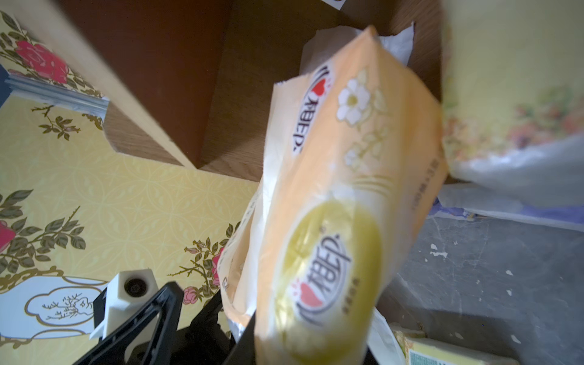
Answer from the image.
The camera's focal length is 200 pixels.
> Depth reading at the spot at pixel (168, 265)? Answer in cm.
64.0 cm.
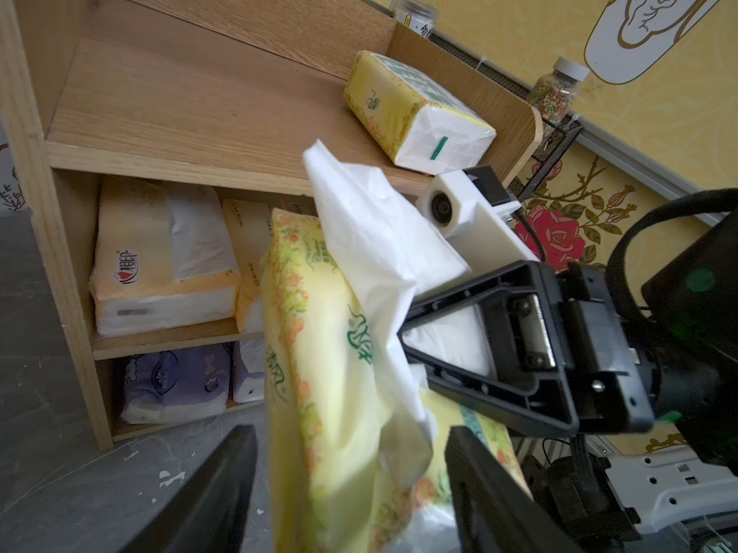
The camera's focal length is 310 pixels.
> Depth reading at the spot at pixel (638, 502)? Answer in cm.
31.7 cm.
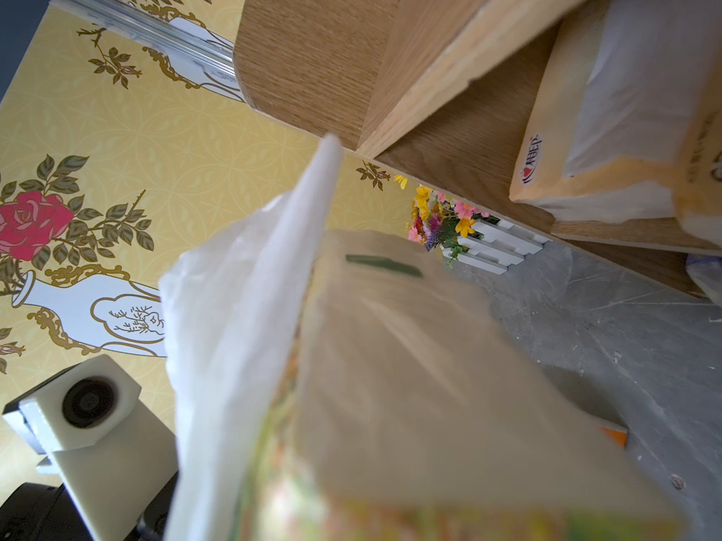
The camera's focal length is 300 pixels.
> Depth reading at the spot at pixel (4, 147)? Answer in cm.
58.7 cm.
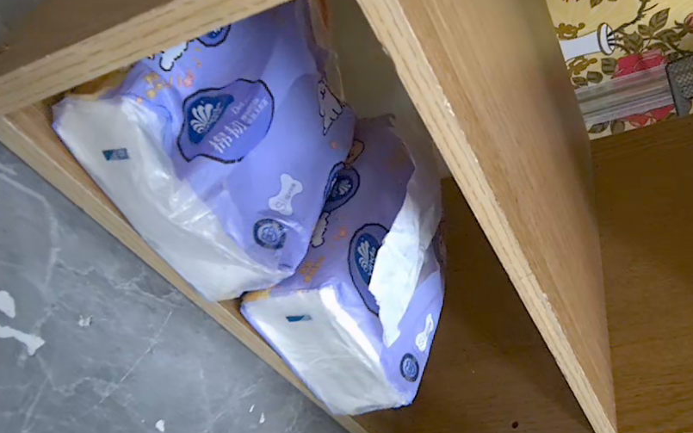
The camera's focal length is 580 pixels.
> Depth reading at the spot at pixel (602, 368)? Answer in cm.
32.8 cm.
